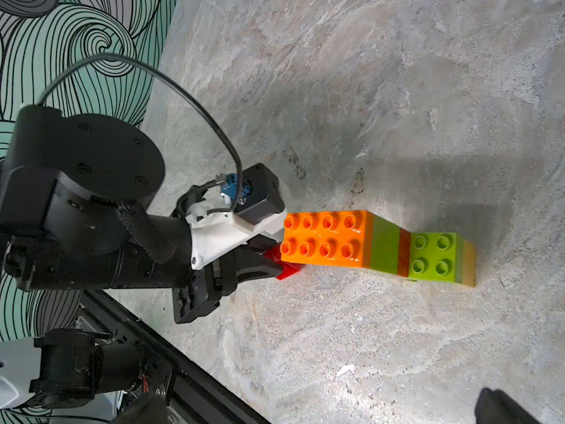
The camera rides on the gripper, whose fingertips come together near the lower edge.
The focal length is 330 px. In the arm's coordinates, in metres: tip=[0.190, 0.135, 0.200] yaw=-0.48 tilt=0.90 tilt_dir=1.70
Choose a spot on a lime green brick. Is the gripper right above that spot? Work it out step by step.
Lime green brick: at (441, 251)
Going straight down, the gripper lands at: (470, 348)
Gap right in the picture ≈ -0.001 m
Gap up in the picture ≈ 0.063 m
Picture right, in the arm's axes = (cos(yaw), sin(yaw)) = (cos(-0.48), sin(-0.48)) = (0.887, -0.462)
Picture up, in the arm's axes = (-sin(yaw), cos(yaw)) = (0.462, 0.887)
Move = gap right × picture right + gap up × picture up = -0.001 × (0.887, -0.462) + 0.063 × (0.462, 0.887) = (0.028, 0.056) m
Target = tip + move = (0.190, 0.135) + (0.028, 0.056) = (0.218, 0.191) m
Distance to move = √(0.028² + 0.056²) = 0.063 m
Lined up (within 0.02 m)? 0.063 ≥ 0.02, so no
